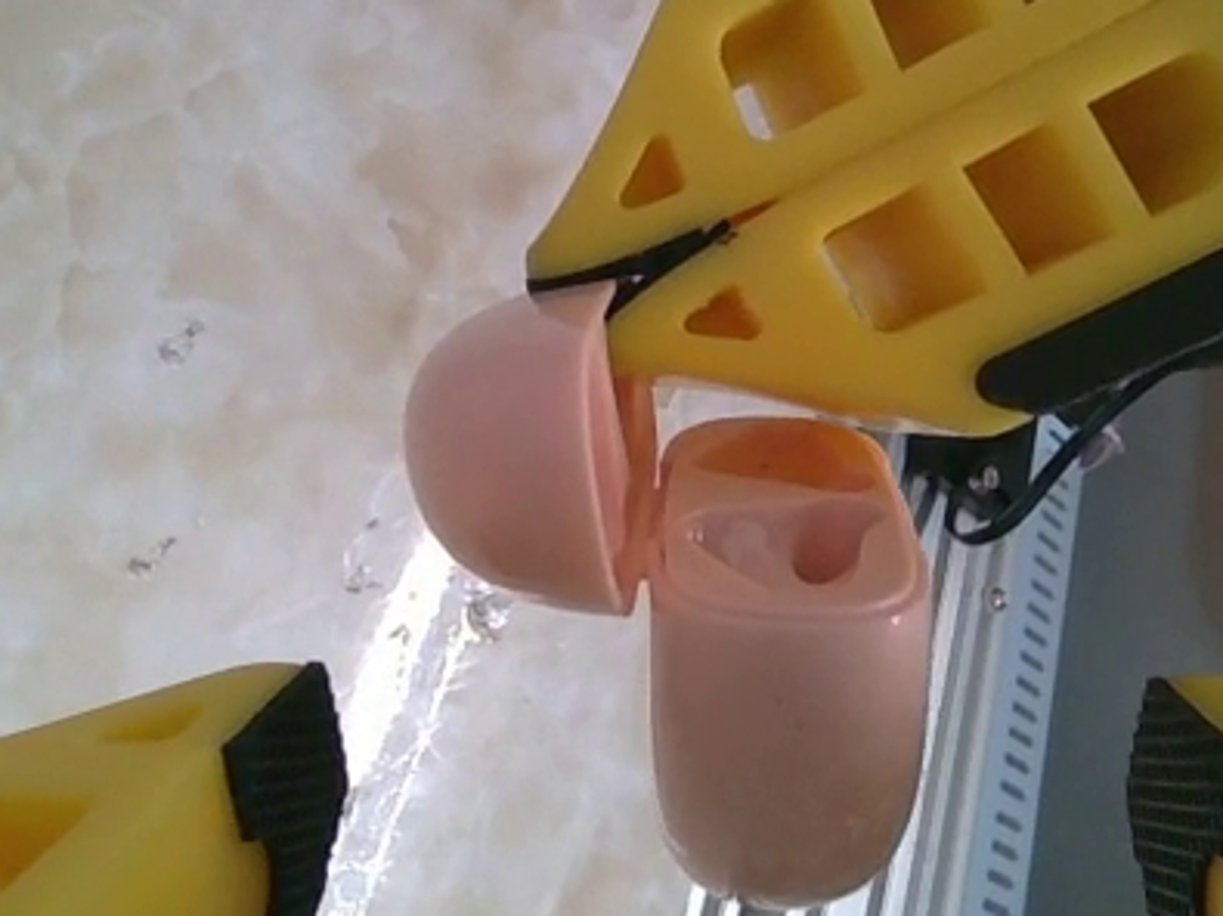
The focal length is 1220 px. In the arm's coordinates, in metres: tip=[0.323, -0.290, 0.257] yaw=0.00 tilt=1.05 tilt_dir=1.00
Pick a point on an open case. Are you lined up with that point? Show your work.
Open case: pixel (766, 697)
Going straight down, the gripper lands at: (739, 733)
Offset right in the image ≈ -0.007 m (measured in the arm's xy plane; from this camera angle, the point appears right of the landing spot)
Offset up in the image ≈ 0.003 m
Image right, in the arm's axes = (cos(yaw), sin(yaw)) = (cos(0.00), sin(0.00)) = (1.000, 0.000)
Image up, in the arm's axes = (-sin(yaw), cos(yaw)) = (0.000, 1.000)
Move = offset right × image right + offset up × image up = -0.007 × (1.000, 0.000) + 0.003 × (0.000, 1.000) = (-0.007, 0.003) m
Target = tip + move = (0.323, -0.290) + (-0.007, 0.003) = (0.316, -0.287) m
Distance to move = √((-0.007)² + 0.003²) = 0.008 m
Lined up (within 0.02 m)? 0.008 < 0.02, so yes
